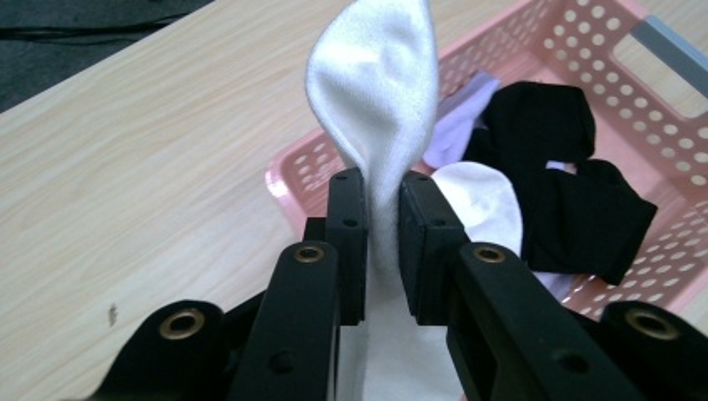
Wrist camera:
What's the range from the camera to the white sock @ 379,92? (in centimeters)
10.6 centimeters from the camera.

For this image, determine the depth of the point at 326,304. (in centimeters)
Close to 6.1 centimeters.

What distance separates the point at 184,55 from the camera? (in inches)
Somewhere near 13.6 inches.

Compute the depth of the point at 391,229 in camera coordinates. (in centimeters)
11.0 centimeters, roughly.

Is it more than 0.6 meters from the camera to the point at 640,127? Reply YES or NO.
NO

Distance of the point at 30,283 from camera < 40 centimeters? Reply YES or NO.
YES

